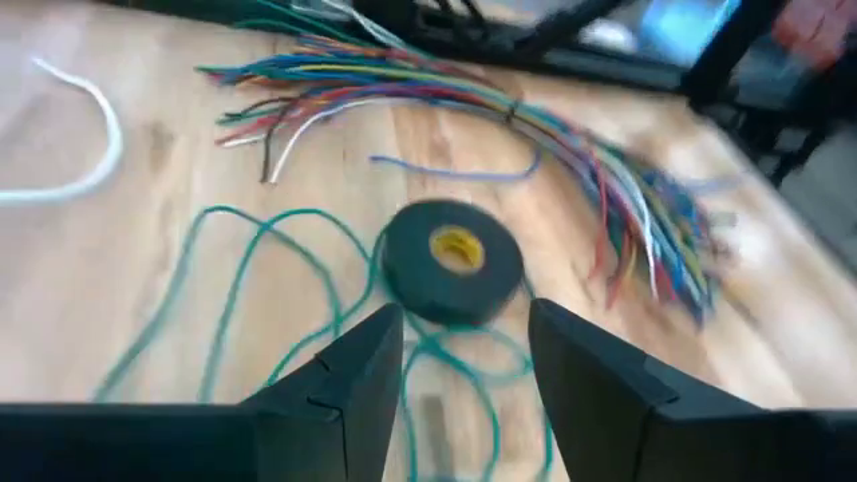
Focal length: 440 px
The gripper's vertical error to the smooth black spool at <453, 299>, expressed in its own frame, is 46 mm down.
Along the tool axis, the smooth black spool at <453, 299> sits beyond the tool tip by 102 mm.
